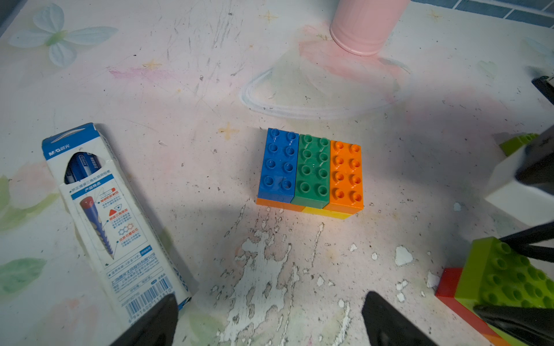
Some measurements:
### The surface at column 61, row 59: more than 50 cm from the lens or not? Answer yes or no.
no

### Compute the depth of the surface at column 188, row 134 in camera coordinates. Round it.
~23 cm

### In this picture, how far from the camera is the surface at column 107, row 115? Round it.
~22 cm

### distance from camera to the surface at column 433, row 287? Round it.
~19 cm

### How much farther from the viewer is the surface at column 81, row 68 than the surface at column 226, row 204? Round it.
~4 cm

